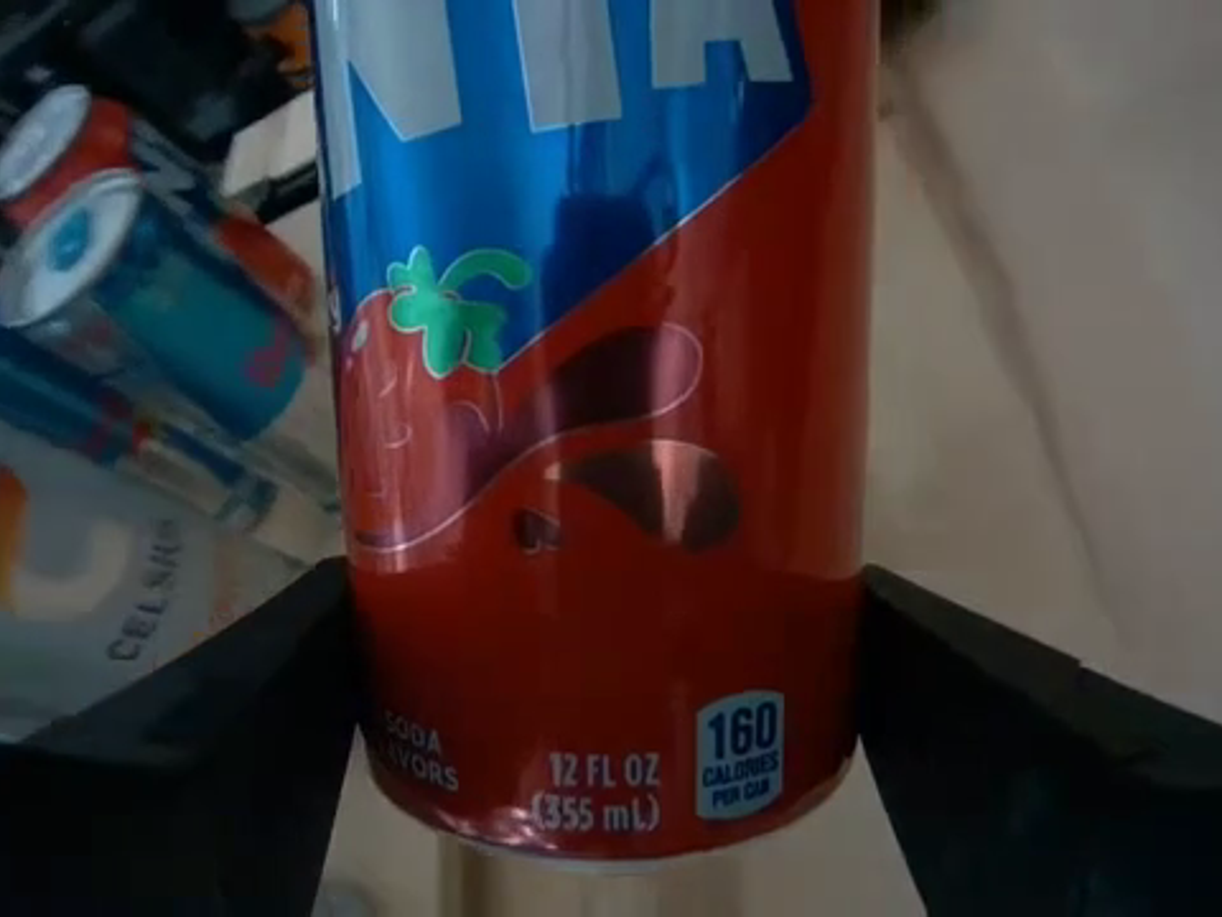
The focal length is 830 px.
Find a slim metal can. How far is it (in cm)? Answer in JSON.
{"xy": [123, 291], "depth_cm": 21.1}
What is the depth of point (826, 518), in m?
0.09
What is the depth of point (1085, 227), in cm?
27.2
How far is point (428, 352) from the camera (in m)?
0.08
